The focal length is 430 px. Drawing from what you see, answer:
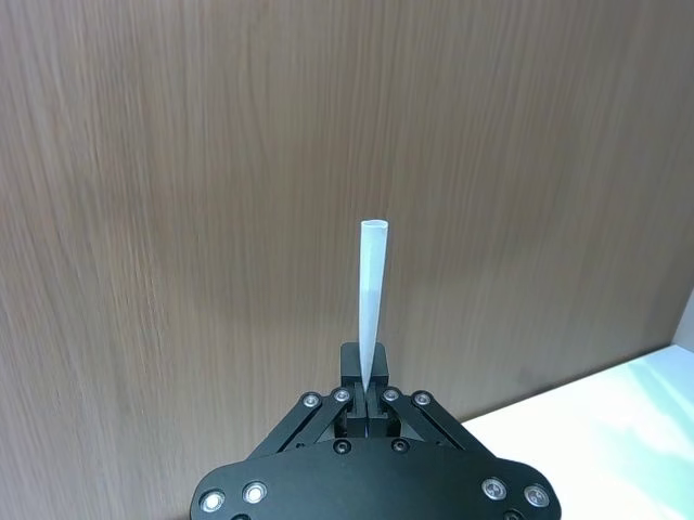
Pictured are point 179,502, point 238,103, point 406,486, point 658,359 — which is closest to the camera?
point 406,486

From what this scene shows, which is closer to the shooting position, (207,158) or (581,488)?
(207,158)

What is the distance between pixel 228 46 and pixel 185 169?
68 millimetres

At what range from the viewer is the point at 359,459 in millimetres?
102

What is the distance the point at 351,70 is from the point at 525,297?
0.914ft

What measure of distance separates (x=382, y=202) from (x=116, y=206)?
0.536 ft

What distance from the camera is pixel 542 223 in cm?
37.4

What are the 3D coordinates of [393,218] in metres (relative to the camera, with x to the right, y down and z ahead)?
(0.032, -0.033, 0.306)

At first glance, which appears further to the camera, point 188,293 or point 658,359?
point 658,359

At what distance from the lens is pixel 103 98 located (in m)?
0.207

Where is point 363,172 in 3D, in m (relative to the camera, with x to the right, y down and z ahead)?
(0.011, -0.061, 0.281)

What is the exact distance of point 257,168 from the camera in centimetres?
25.1

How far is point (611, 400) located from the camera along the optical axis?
0.531m

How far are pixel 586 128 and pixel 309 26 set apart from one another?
9.69 inches

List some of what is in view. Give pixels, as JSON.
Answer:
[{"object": "straw", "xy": [372, 293]}]

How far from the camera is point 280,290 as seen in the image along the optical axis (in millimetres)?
295

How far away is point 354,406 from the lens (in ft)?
0.457

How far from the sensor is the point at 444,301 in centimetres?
36.9
